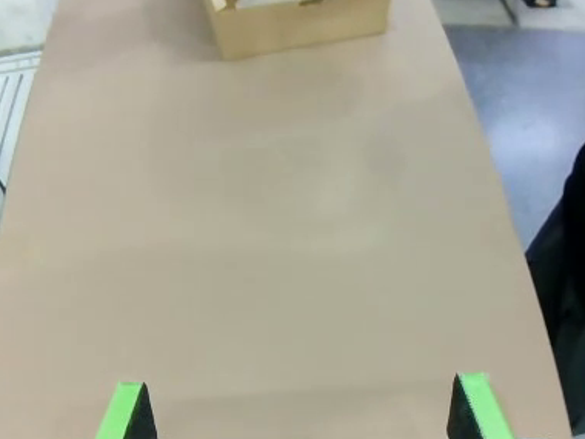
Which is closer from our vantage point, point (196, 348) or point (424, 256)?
point (196, 348)

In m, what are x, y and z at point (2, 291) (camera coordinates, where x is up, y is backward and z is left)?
(-0.078, -0.559, 0.320)

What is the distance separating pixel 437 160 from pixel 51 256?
1.506ft

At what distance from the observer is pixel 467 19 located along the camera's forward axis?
7.200 feet

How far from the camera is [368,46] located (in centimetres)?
76.0

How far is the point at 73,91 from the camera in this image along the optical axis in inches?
28.13

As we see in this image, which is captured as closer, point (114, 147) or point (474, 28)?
point (114, 147)

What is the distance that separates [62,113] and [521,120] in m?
1.663

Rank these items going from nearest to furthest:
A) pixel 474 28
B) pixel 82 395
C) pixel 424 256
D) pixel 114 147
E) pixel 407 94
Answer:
pixel 82 395 < pixel 424 256 < pixel 114 147 < pixel 407 94 < pixel 474 28

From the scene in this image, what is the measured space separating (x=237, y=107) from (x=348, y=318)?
0.307 m

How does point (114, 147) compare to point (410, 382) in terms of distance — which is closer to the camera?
point (410, 382)

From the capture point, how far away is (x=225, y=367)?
52.1 cm

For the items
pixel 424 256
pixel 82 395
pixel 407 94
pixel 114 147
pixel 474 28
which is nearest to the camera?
pixel 82 395

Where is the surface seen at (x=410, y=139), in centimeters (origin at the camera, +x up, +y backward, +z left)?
(9.8, -67.1, -14.3)

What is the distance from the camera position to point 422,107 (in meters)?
0.699

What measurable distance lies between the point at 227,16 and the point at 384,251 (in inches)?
13.99

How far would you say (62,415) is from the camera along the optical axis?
0.491 meters

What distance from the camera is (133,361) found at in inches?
20.58

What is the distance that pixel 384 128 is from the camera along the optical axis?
67.8 centimetres

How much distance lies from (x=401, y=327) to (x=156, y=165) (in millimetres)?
335

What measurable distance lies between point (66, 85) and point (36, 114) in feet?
0.203

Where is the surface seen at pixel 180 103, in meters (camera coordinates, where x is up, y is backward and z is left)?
(0.148, -0.699, 0.142)

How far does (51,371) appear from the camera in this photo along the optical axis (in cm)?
51.3
